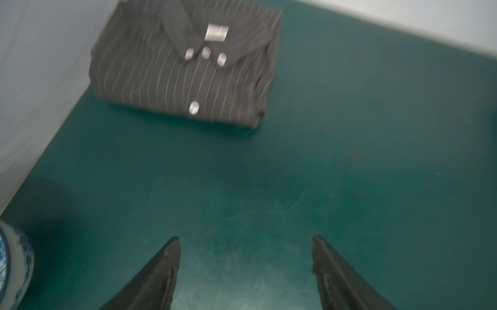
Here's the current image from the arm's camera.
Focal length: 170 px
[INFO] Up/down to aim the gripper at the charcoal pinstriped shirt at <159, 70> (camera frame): up
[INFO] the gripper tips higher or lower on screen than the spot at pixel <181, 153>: lower
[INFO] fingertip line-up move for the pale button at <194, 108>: 6.5 cm left, then 3.3 cm up
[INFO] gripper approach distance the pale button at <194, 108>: 16.3 cm
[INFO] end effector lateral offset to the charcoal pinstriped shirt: 11.1 cm left
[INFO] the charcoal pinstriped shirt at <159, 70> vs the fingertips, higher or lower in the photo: higher
